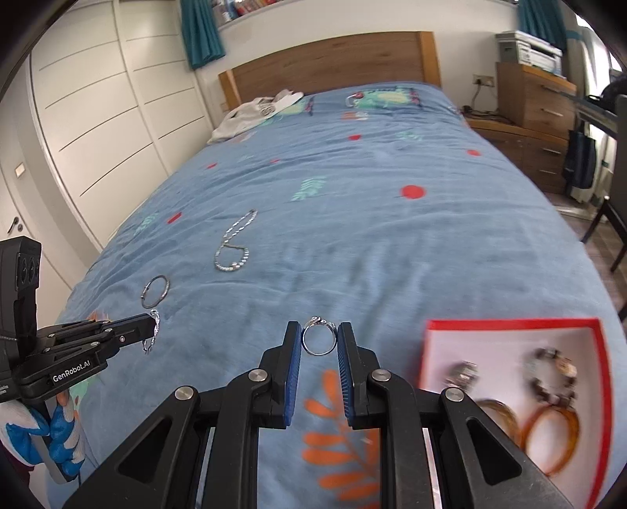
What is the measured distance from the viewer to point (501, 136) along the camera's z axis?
0.961 meters

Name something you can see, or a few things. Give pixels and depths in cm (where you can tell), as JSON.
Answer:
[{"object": "red-rimmed jewelry box", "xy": [509, 325], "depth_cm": 15.7}, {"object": "dark beaded bracelet", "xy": [553, 376]}, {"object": "small silver ring", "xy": [319, 340]}, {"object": "wooden headboard", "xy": [333, 65], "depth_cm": 118.3}, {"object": "white garment", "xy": [255, 111], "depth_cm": 116.4}]

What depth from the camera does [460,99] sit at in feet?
3.745

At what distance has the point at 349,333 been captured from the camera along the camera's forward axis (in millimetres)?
108

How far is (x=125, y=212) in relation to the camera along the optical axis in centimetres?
104.7

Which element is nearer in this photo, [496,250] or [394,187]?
[496,250]

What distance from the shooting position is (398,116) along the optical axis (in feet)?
2.691

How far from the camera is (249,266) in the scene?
0.329 meters

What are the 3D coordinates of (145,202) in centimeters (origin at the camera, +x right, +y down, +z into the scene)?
(-72.3, -26.9, 79.6)

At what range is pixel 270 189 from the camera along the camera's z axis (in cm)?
49.6

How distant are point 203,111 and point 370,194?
78.57 inches

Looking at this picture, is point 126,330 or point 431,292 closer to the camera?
point 126,330

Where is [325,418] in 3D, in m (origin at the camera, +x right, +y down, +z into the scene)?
(0.005, 0.127, 0.174)

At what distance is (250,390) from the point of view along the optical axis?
0.066 m

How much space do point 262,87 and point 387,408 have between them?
1938 millimetres

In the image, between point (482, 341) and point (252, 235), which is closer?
point (482, 341)

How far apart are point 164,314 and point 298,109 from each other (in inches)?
48.95

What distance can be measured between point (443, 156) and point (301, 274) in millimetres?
455
